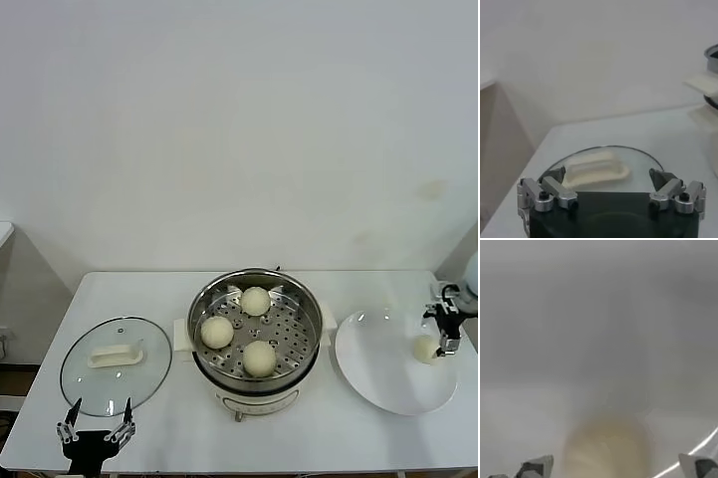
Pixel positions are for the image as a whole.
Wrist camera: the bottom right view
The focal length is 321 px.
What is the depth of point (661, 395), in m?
0.296
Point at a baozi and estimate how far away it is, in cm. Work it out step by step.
Location: (605, 452)
Opposite edges: (563, 452), (650, 452)
Apparent span = 650 - 563 = 87 px
True span ≈ 8.1 cm
Depth = focal length × true span / apparent span = 321 × 8.1 / 87 = 29.9 cm
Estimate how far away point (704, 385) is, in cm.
30.0
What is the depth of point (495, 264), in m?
0.270
